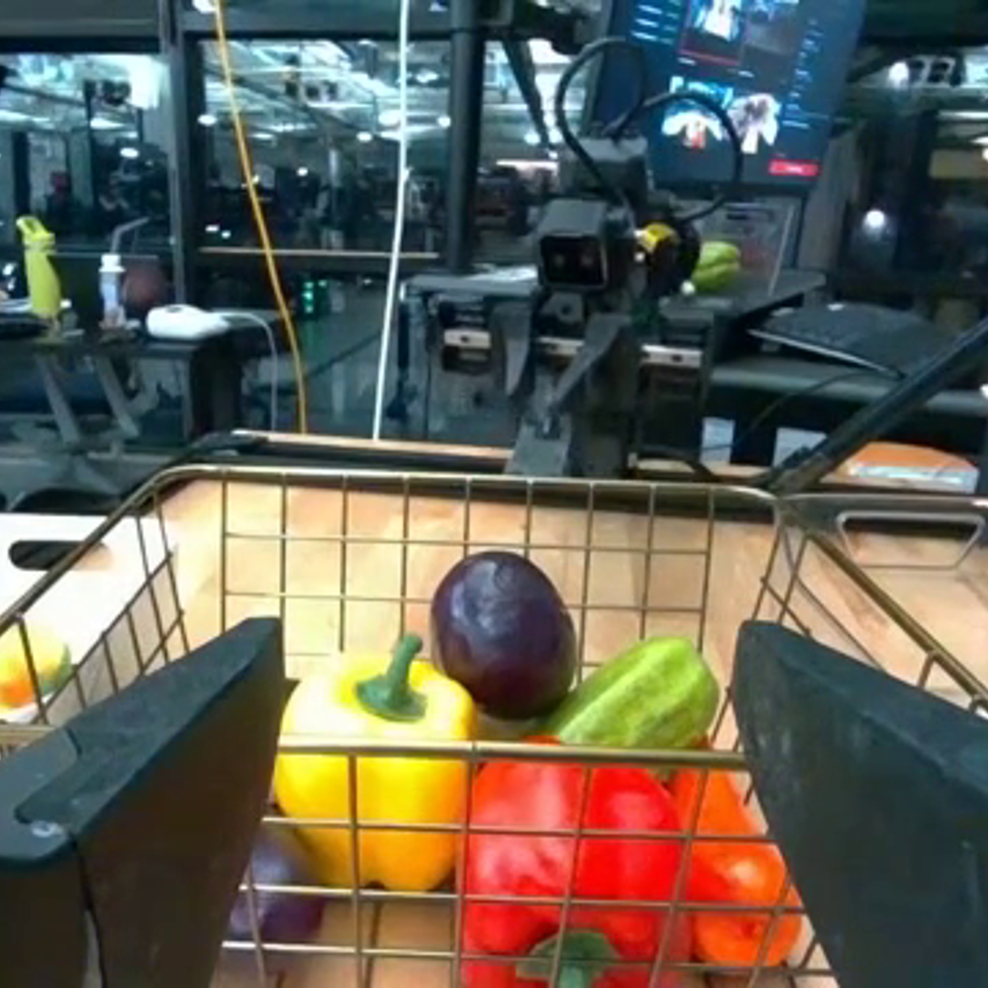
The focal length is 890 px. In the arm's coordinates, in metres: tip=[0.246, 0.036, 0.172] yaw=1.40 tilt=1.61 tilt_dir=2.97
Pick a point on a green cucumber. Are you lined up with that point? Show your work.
Green cucumber: pixel (651, 695)
Spot straight below the gripper: below the picture
Gap right in the picture ≈ 0.081 m
Gap up in the picture ≈ 0.221 m
Picture right, in the arm's axes = (cos(yaw), sin(yaw)) = (cos(1.40), sin(1.40)) = (0.170, 0.985)
Picture up, in the arm's axes = (-sin(yaw), cos(yaw)) = (-0.985, 0.170)
Move = gap right · picture right + gap up · picture up = 0.081 · (0.170, 0.985) + 0.221 · (-0.985, 0.170) = (-0.204, 0.117) m
New position = tip + move = (0.246, 0.036) + (-0.204, 0.117) = (0.042, 0.153) m
Length of the move = √((-0.204)² + 0.117²) = 0.235 m
Lined up (within 0.02 m)? 0.235 ≥ 0.02, so no
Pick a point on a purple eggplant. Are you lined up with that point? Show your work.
Purple eggplant: pixel (506, 632)
Spot straight below the gripper: below the picture
Gap right in the picture ≈ 0.019 m
Gap up in the picture ≈ 0.209 m
Picture right, in the arm's axes = (cos(yaw), sin(yaw)) = (cos(1.40), sin(1.40)) = (0.170, 0.985)
Picture up, in the arm's axes = (-sin(yaw), cos(yaw)) = (-0.985, 0.170)
Move = gap right · picture right + gap up · picture up = 0.019 · (0.170, 0.985) + 0.209 · (-0.985, 0.170) = (-0.203, 0.054) m
New position = tip + move = (0.246, 0.036) + (-0.203, 0.054) = (0.043, 0.090) m
Length of the move = √((-0.203)² + 0.054²) = 0.210 m
Lined up (within 0.02 m)? 0.210 ≥ 0.02, so no
